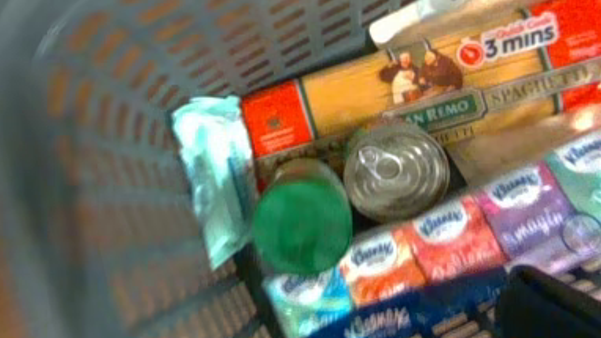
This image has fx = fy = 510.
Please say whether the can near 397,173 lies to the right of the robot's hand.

yes

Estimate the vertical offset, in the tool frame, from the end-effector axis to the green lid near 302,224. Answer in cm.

13.8 centimetres down

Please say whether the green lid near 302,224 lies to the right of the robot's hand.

yes

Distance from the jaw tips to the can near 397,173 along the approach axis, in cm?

24.6 centimetres

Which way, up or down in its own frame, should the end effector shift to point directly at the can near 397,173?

down

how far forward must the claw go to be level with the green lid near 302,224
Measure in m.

0.199 metres

